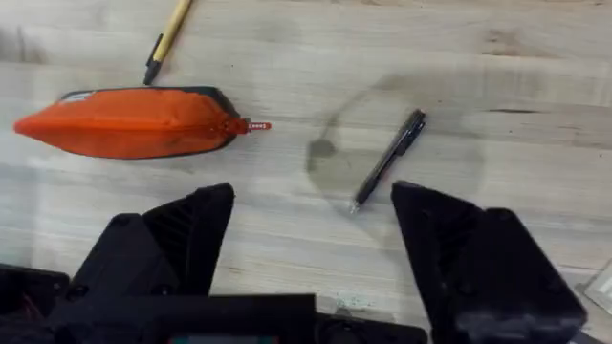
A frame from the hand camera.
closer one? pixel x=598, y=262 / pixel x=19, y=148 Pixel x=598, y=262
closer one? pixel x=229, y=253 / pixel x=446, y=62 Pixel x=446, y=62
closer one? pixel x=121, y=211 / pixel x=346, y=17 Pixel x=346, y=17
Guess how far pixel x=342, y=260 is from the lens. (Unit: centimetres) 44.0 cm
